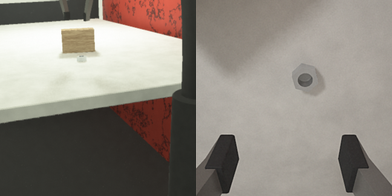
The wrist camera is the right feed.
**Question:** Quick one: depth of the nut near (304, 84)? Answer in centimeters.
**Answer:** 22.2 cm

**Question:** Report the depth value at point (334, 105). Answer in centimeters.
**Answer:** 24.4 cm

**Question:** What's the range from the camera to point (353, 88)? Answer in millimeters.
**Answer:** 231 mm

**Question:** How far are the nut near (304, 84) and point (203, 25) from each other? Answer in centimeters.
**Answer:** 11.8 cm

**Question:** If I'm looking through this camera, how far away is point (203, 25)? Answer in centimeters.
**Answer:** 19.9 cm

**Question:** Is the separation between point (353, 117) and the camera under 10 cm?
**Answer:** nope

